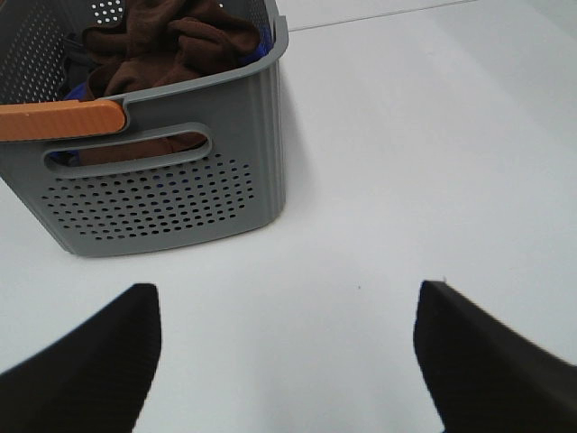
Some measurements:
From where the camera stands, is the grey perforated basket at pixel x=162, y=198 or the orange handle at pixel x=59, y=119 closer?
the orange handle
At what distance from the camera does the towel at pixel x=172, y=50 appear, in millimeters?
~456 mm
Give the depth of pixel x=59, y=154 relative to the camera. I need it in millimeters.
~333 mm
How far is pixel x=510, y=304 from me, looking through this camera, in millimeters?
~382 mm
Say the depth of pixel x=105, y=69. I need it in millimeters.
~444 mm
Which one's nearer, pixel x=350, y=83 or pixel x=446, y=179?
pixel x=446, y=179
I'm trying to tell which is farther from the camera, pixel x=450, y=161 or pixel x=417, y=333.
pixel x=450, y=161
